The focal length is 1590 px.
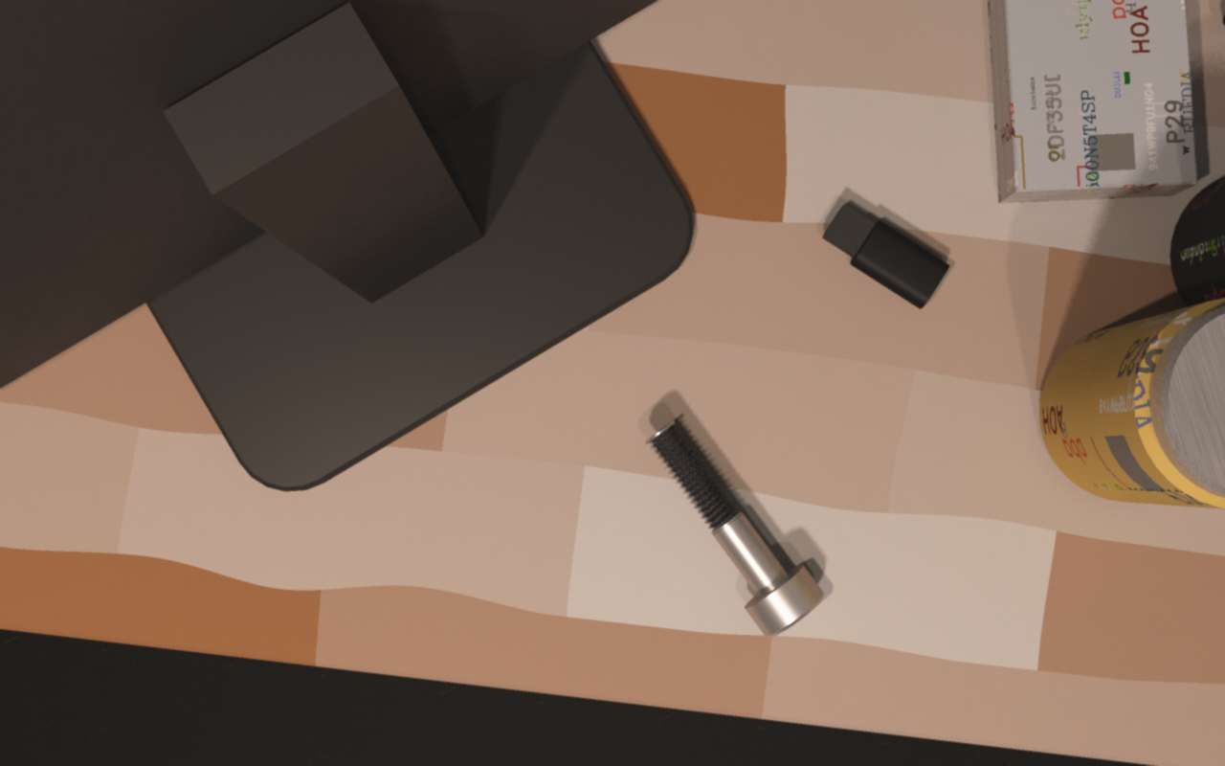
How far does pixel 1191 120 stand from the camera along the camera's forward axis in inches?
25.86

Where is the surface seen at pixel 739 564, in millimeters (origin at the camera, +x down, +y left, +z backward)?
(75, -52, -658)

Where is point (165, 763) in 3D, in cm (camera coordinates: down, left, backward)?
(33.7, 39.7, -140.9)

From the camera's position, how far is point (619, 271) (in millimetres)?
674

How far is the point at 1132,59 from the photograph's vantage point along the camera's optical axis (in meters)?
0.658

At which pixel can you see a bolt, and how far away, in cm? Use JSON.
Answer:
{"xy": [741, 542], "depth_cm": 65.5}

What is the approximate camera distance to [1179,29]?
2.161 ft

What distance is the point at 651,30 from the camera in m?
0.689

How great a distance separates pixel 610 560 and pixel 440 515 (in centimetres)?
7.5

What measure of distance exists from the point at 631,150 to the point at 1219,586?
0.312 metres

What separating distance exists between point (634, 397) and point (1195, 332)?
0.783ft

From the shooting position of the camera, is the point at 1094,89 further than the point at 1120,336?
Yes

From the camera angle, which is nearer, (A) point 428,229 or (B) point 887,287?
(A) point 428,229

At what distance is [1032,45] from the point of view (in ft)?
2.160

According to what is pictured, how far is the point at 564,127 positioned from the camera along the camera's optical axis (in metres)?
0.677

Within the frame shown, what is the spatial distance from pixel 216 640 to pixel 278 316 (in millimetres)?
140

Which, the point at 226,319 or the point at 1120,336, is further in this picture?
the point at 226,319

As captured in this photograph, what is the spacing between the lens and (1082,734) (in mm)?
674
